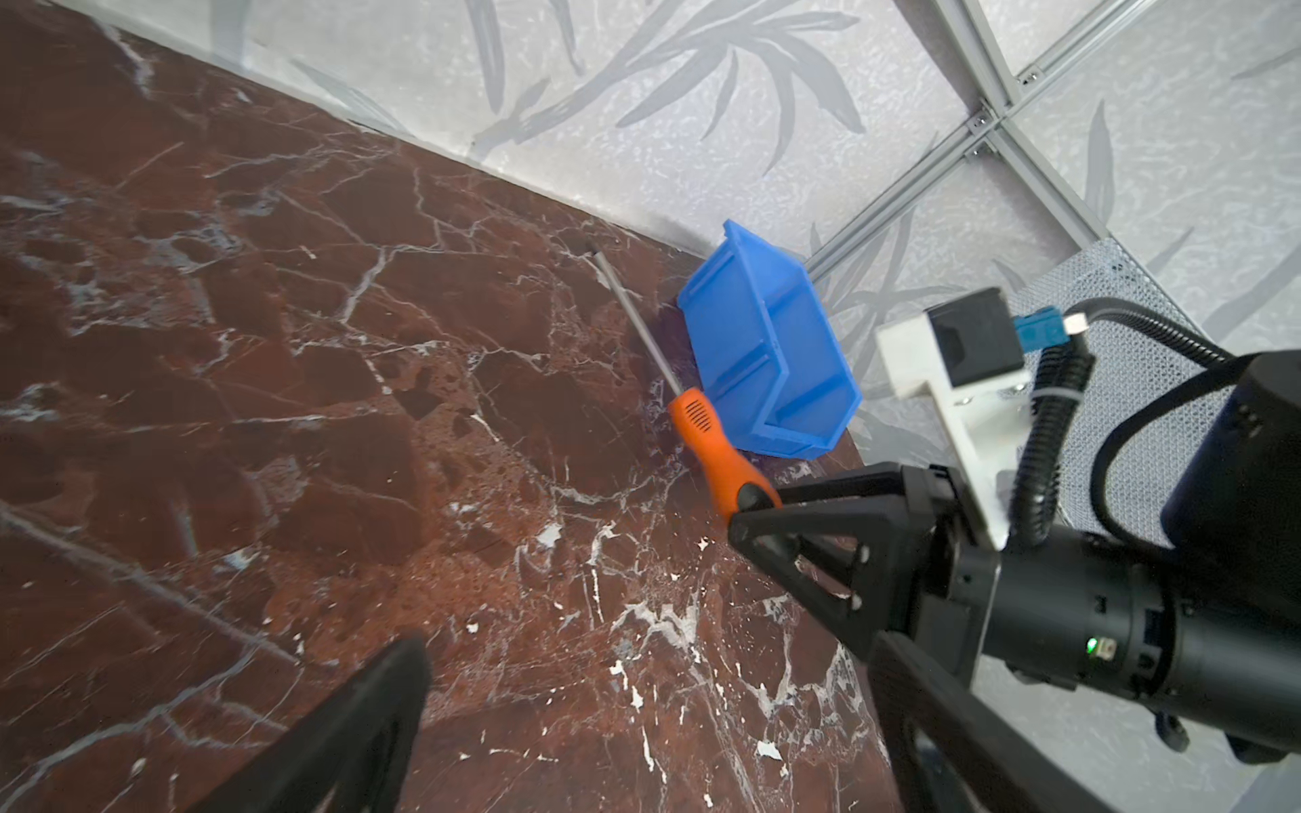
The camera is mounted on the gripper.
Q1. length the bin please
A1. 262 millimeters end to end.

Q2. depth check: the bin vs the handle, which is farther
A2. The farther one is the bin.

